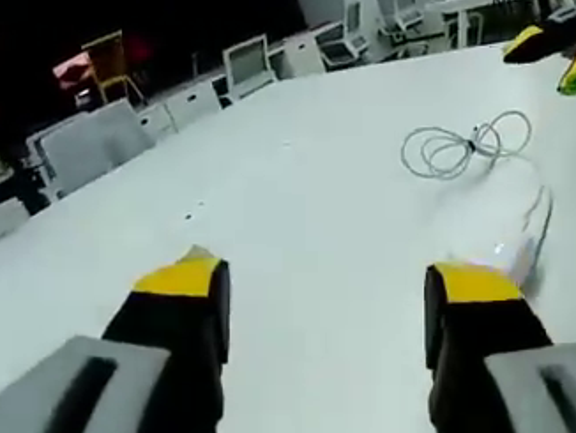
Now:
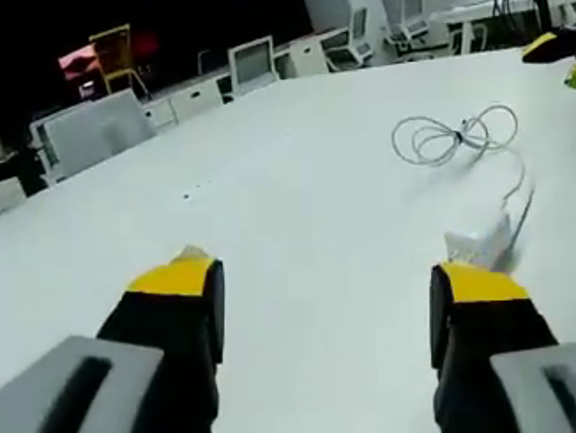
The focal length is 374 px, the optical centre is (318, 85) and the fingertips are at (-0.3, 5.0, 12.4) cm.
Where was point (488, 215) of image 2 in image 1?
[510, 240]
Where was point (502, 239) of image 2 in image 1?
[525, 263]
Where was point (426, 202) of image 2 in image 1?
[437, 217]
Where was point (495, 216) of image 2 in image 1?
[517, 237]
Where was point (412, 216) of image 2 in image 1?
[421, 232]
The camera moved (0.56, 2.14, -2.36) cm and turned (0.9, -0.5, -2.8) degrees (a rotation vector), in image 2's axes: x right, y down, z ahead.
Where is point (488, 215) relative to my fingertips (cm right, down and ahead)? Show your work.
Same point in image 1: (510, 240)
Lens distortion: too large to triangulate
Depth ≈ 23.0 cm
Right of the camera ≈ 11.8 cm
Down from the camera ≈ 9.0 cm
Offset = (right, down, depth) − fingertips = (11.8, 9.0, 23.0) − (-0.3, 5.0, 12.4) = (12.1, 4.0, 10.6) cm
Would the fingertips close on that exact spot? no
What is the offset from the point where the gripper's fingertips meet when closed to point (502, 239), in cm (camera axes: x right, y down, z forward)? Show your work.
Same point in image 1: (525, 263)
Lens distortion: too large to triangulate
Depth ≈ 22.1 cm
Right of the camera ≈ 12.8 cm
Down from the camera ≈ 10.6 cm
Offset = (right, down, depth) − fingertips = (12.8, 10.6, 22.1) − (-0.3, 5.0, 12.4) = (13.1, 5.6, 9.7) cm
Would the fingertips close on that exact spot? no
